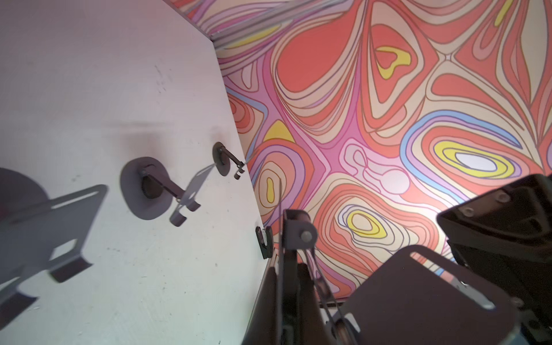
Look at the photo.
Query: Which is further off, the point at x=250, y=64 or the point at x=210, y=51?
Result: Of the point at x=250, y=64 and the point at x=210, y=51, the one with the larger depth is the point at x=250, y=64.
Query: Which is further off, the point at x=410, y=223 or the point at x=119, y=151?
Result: Of the point at x=410, y=223 and the point at x=119, y=151, the one with the larger depth is the point at x=410, y=223.
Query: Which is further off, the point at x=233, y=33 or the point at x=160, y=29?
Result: Of the point at x=233, y=33 and the point at x=160, y=29, the one with the larger depth is the point at x=233, y=33.
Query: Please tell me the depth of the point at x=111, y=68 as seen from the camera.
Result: Along the camera's viewing axis, the point at x=111, y=68 is 0.261 m out.
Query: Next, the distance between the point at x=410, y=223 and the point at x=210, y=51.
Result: The distance from the point at x=410, y=223 to the point at x=210, y=51 is 0.848 m.
